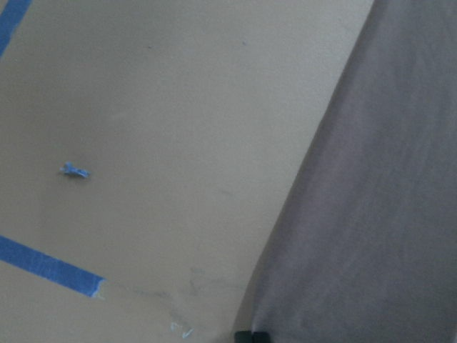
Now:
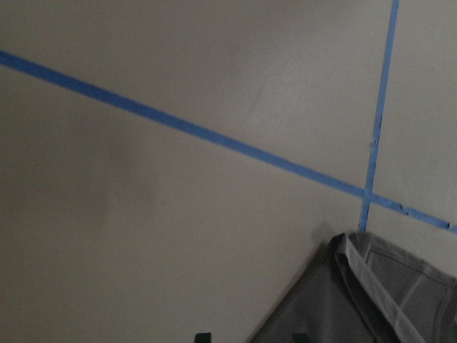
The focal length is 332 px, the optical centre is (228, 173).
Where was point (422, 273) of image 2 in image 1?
out of view
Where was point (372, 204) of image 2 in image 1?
out of view
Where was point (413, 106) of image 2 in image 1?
out of view
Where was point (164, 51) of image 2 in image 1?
out of view
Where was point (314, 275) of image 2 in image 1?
out of view
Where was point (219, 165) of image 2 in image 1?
out of view
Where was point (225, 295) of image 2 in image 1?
out of view
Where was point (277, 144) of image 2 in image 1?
out of view
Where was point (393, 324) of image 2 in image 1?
out of view
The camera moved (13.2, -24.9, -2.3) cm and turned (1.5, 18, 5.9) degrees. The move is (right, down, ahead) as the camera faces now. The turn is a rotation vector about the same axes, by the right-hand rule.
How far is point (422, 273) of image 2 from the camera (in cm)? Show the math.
Match in image 1: out of view, so can't triangulate
Estimated depth: about 35.8 cm
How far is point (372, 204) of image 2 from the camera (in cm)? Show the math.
Match in image 1: out of view, so can't triangulate
Estimated depth: about 34.5 cm
